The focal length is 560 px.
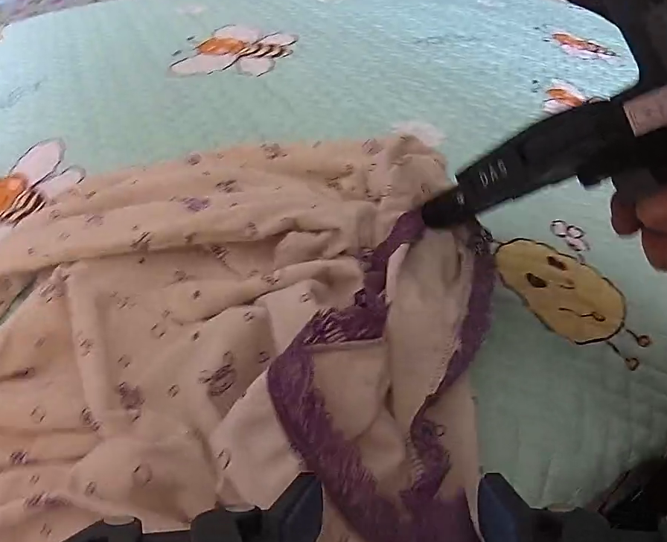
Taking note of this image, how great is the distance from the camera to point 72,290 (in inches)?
9.48

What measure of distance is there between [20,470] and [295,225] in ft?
0.561

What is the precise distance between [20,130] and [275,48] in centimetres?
29.2

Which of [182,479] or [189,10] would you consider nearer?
[182,479]

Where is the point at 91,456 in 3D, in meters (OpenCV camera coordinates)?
(-0.092, 0.065, 0.185)

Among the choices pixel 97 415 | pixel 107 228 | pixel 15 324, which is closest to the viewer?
pixel 97 415

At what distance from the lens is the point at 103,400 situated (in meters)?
0.205

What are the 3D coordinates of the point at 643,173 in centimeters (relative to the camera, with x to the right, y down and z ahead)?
(12.0, -4.2, 19.2)

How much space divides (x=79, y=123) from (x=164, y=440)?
0.351 m

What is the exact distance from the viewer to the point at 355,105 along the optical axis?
0.479m

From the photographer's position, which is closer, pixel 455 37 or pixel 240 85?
pixel 240 85

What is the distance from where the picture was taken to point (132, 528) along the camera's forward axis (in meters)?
0.089

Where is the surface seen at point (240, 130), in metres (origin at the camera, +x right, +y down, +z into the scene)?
(-0.075, -0.112, 0.427)

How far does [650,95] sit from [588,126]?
0.086ft

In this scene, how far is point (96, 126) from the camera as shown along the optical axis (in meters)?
0.430

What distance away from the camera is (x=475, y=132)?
18.02 inches

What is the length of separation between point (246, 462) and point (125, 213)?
0.158m

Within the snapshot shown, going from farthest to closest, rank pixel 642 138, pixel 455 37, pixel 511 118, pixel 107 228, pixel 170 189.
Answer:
pixel 455 37 > pixel 511 118 > pixel 170 189 > pixel 107 228 > pixel 642 138

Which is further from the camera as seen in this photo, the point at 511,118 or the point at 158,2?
the point at 158,2

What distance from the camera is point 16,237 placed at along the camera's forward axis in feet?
0.878

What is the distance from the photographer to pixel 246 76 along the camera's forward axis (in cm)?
52.0

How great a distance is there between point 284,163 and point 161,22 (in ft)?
1.622

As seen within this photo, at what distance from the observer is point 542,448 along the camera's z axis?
0.220 m
